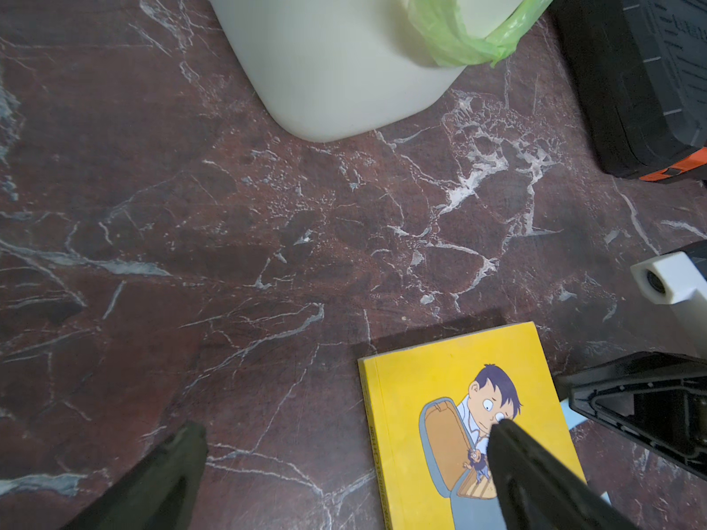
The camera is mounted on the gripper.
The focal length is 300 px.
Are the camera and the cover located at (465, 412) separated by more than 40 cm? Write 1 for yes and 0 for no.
0
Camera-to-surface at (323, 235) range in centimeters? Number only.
22.0
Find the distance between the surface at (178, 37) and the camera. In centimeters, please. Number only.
21.8
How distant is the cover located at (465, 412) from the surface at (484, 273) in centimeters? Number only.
11.2
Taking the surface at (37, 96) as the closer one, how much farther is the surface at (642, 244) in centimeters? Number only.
18.2
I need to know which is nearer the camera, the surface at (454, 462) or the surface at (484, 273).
surface at (454, 462)
